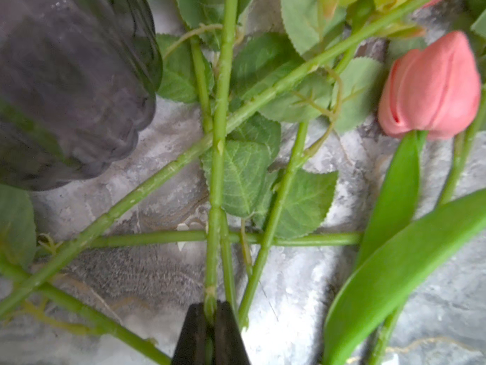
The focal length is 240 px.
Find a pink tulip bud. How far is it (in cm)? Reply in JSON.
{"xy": [431, 91], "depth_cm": 10.4}
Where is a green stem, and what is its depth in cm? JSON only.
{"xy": [296, 161], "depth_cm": 11.5}
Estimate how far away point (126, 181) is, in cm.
12.5
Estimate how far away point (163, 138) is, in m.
0.13
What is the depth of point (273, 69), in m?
0.12
